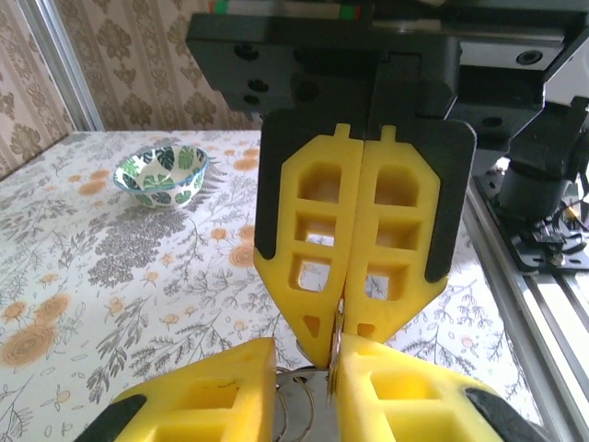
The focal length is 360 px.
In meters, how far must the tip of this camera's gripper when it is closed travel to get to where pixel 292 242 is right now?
0.029

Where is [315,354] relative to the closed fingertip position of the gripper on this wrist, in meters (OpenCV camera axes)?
(0.003, 0.001, 0.003)

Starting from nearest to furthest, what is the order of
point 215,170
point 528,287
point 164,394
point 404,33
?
point 164,394 → point 404,33 → point 528,287 → point 215,170

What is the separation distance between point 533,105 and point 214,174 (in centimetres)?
49.7

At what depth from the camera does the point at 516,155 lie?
0.373 meters

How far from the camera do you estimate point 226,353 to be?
8.1cm

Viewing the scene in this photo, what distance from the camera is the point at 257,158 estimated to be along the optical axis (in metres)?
0.593

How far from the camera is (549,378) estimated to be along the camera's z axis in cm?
27.8

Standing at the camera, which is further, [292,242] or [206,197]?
[206,197]

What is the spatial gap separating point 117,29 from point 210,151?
29.8cm

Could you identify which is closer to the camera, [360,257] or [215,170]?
[360,257]

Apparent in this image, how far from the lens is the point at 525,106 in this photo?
10.5 cm

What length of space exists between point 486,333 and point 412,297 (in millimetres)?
270

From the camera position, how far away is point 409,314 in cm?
9.2

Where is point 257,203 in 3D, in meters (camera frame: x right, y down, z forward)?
(-0.011, -0.005, 0.095)

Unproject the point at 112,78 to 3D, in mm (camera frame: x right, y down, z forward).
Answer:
(-373, -288, 717)

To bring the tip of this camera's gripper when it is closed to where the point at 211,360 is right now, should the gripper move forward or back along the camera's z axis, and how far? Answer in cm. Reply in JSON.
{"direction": "back", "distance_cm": 1.7}

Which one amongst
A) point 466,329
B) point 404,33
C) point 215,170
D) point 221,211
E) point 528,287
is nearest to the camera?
point 404,33

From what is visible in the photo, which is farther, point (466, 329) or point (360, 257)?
point (466, 329)

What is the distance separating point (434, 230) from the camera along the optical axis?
0.292 ft

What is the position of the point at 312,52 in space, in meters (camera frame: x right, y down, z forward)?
(0.004, -0.043, 0.091)

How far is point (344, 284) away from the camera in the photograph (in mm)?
94

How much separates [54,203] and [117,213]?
0.372 feet

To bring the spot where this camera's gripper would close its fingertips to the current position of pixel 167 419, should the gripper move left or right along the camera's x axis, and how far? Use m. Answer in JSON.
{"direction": "left", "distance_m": 0.023}

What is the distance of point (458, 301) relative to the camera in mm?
341

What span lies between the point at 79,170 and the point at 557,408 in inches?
26.93
